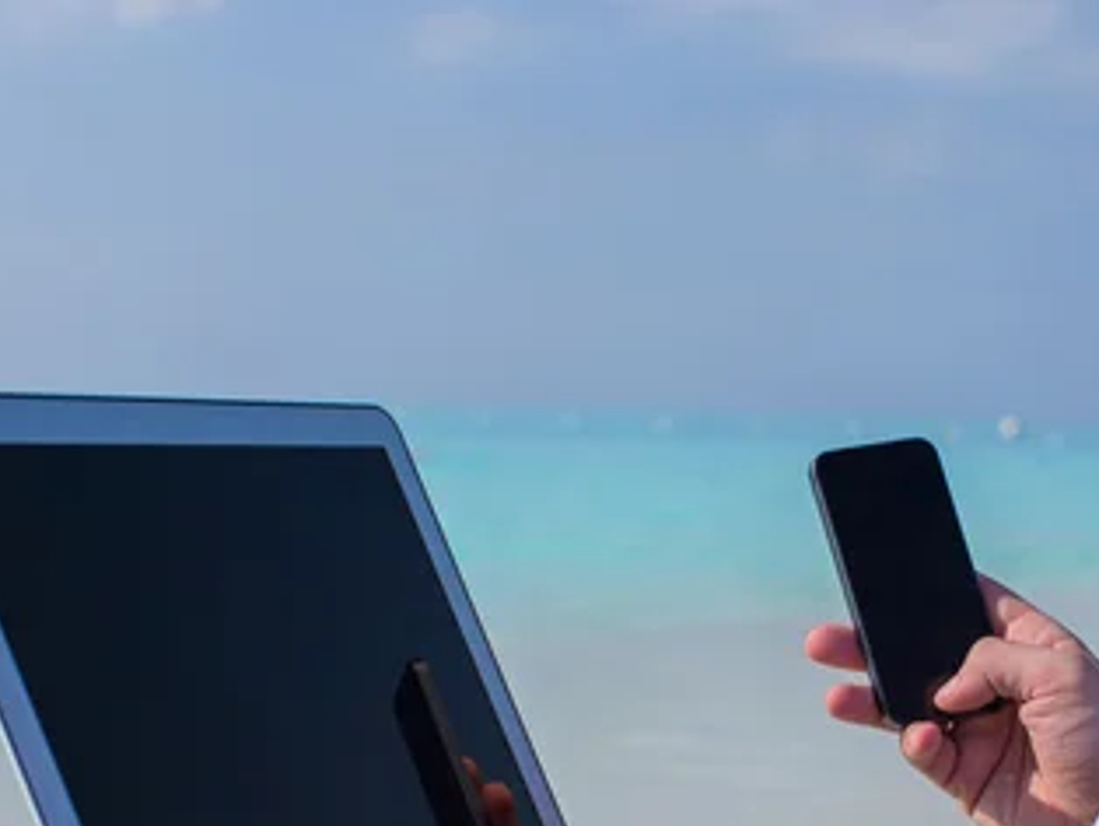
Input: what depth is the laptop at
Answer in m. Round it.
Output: about 1.2 m
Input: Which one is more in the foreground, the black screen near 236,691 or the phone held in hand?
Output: the black screen
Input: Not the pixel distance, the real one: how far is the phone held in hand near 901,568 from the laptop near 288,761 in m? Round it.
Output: about 0.3 m
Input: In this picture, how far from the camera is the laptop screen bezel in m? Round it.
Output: about 1.2 m
